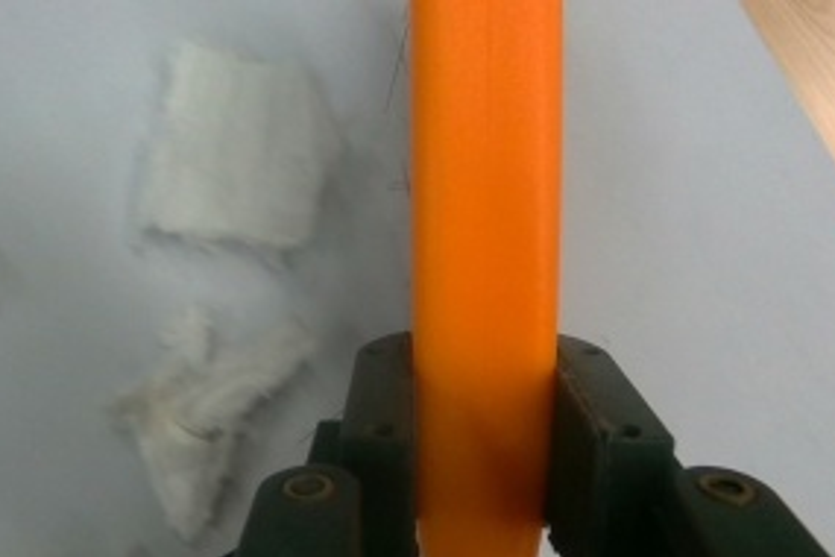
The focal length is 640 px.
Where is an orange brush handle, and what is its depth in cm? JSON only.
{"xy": [484, 39], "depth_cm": 8.3}
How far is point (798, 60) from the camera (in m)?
0.222
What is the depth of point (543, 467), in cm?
9.5
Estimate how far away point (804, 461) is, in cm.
19.0
